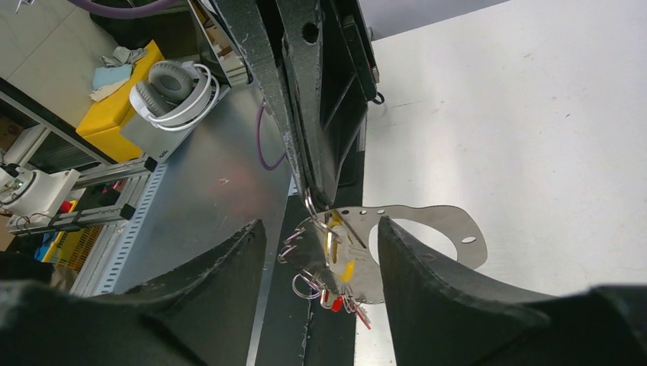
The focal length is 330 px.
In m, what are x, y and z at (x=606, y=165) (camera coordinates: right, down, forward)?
(0.317, -0.022, 0.367)

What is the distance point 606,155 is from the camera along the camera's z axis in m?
0.372

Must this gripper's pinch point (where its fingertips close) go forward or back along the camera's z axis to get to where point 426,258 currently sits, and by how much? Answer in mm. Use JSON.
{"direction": "back", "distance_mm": 54}

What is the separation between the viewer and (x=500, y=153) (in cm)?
42.7

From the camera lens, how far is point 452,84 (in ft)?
1.730

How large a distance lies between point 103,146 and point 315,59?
8.674 feet

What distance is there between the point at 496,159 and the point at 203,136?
23.30 inches

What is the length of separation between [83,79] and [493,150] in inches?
111.60

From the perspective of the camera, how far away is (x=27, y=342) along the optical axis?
0.034 meters

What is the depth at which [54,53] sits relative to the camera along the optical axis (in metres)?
2.204

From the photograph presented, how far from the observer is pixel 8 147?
2.234 meters

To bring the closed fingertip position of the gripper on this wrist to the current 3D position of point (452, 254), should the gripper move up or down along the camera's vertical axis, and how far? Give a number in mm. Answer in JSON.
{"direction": "down", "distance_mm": 62}

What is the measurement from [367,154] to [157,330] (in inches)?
18.83

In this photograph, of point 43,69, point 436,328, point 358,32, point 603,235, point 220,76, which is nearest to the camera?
point 436,328

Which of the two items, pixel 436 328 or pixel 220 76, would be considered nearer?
pixel 436 328

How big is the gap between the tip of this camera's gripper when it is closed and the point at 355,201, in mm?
331

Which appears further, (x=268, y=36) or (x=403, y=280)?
(x=268, y=36)

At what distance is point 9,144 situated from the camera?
2241 millimetres

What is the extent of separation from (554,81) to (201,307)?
0.545 m

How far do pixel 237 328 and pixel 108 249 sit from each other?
692mm

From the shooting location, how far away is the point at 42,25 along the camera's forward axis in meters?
2.153

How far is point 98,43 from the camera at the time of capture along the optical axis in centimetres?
245.3

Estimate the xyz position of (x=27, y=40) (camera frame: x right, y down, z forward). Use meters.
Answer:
(-1.884, -0.922, 2.080)

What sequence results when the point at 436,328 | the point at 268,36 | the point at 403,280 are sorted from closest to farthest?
the point at 436,328, the point at 403,280, the point at 268,36

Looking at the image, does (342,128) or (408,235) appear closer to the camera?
(408,235)

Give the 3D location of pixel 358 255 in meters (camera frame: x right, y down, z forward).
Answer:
(0.019, 0.038, 0.180)

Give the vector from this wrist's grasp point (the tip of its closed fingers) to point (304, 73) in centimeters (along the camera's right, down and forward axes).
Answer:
(-0.8, -7.0, 0.5)
